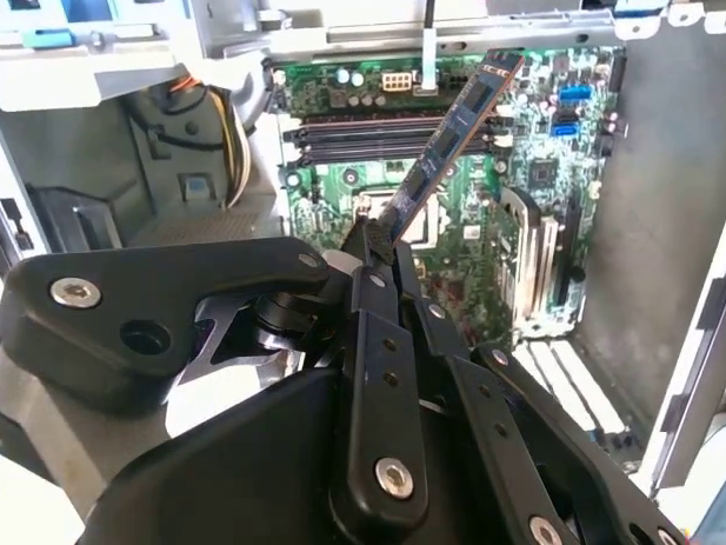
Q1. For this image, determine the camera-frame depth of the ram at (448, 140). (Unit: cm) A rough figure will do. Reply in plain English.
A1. The estimated depth of the ram at (448, 140) from the camera is 15cm.

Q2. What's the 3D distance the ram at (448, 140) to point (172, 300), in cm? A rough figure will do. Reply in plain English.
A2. From the ram at (448, 140) to point (172, 300) it is 11cm.

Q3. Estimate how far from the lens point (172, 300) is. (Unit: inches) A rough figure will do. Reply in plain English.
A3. In camera coordinates, point (172, 300) has a depth of 3in.

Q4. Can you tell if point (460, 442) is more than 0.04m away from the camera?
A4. yes

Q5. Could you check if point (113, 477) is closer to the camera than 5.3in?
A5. yes

